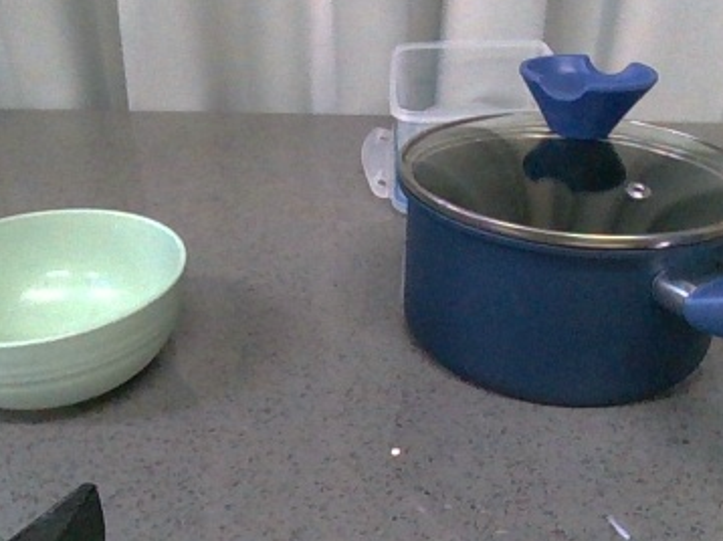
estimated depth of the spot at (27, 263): 43.1 centimeters
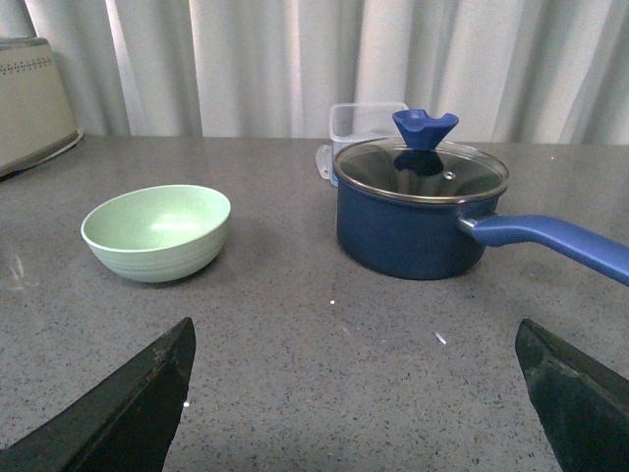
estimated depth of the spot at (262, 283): 37.6 centimeters
